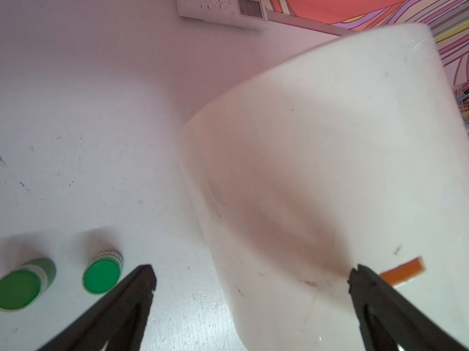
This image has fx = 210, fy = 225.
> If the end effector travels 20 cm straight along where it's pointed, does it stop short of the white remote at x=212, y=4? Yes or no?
Yes
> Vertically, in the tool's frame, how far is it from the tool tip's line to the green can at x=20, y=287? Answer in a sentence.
Offset is 9.3 cm down.
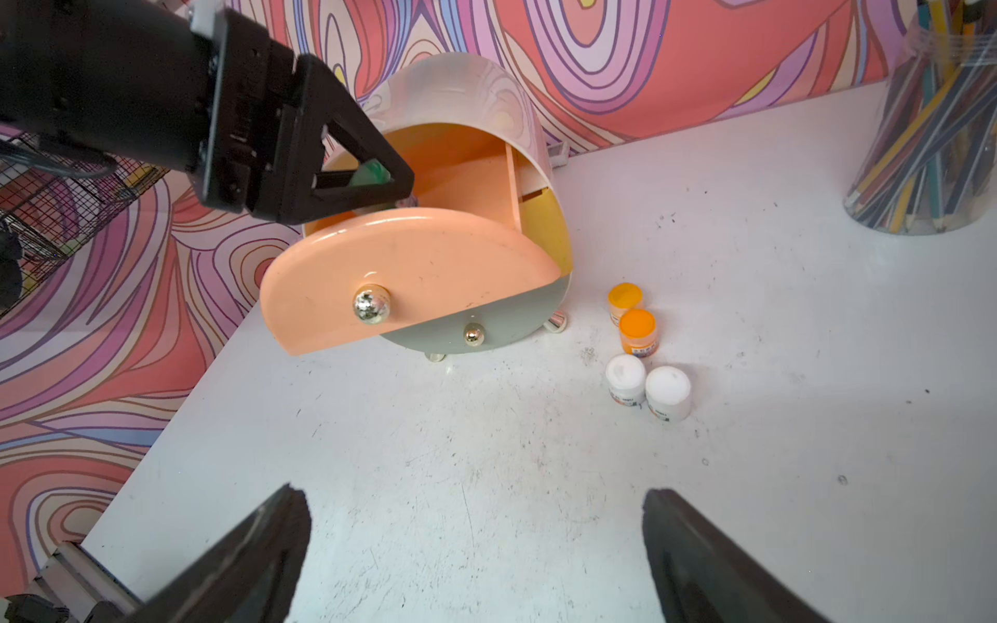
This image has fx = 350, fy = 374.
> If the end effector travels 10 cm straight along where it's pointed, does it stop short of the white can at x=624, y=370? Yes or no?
Yes
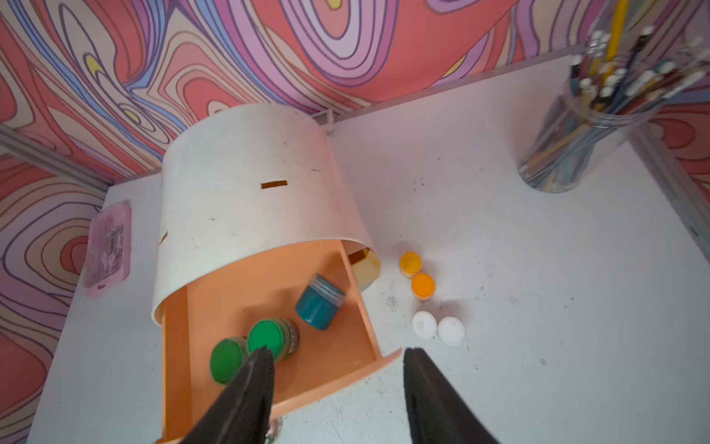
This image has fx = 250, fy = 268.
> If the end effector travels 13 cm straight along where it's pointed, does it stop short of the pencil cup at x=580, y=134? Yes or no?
Yes
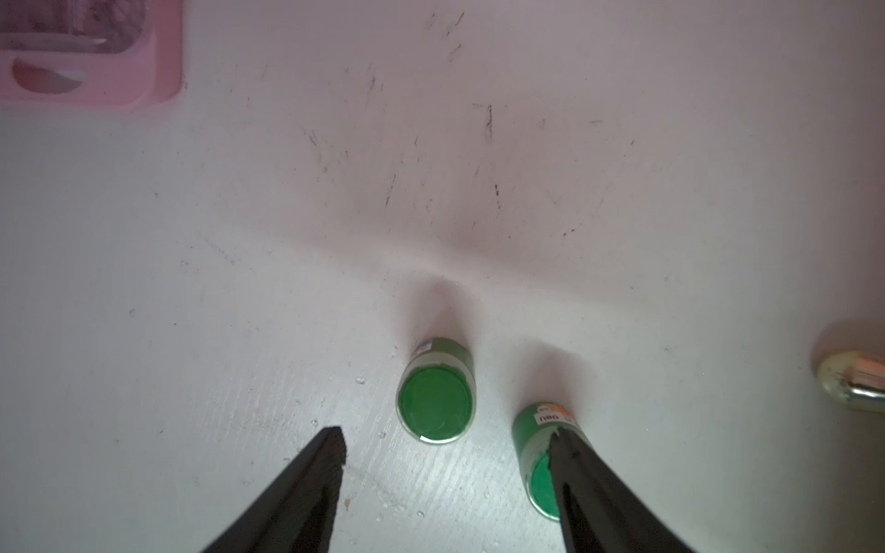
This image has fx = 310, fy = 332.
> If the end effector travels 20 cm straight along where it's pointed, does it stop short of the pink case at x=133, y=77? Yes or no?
No
